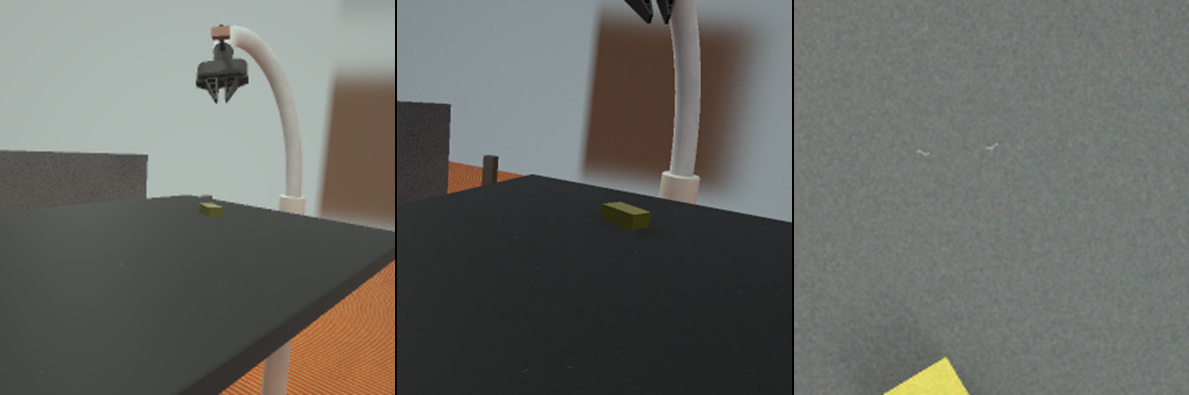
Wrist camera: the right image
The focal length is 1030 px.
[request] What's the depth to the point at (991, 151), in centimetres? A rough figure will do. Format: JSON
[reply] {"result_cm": 43}
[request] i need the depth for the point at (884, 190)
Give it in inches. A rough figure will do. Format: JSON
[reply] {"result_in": 17}
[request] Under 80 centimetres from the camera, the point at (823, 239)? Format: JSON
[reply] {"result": true}
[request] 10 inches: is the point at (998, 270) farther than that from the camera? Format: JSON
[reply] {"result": true}
